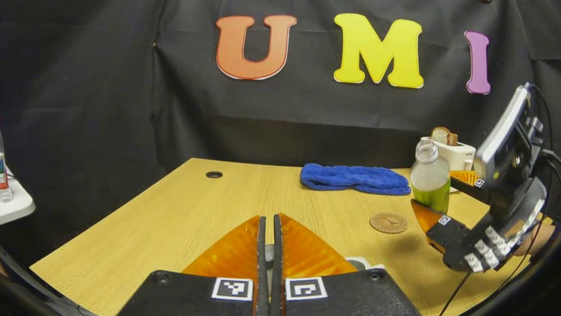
Query: Tell me if point [131, 79] is beyond 41cm from the camera. Yes or no?
Result: Yes
Query: Tell me how far into the scene point [408, 57] sits, measured from the camera. Use centimeters.
Result: 63.7cm
Query: Determine whether point [144, 132] is located at a distance greater than 60cm from the camera. Yes or no?
Result: Yes
Query: From the camera, how far is point [443, 190]? Use centimeters.
Result: 23.5cm
Query: Checking: how far is point [159, 92] from my camera right now? Use centimeters.
Result: 77.2cm
Query: the depth at point [222, 166]? Use centimeters.
Result: 75.6cm
Query: How far off is point [222, 18] from whoever took this picture? Use centimeters.
Result: 71.5cm
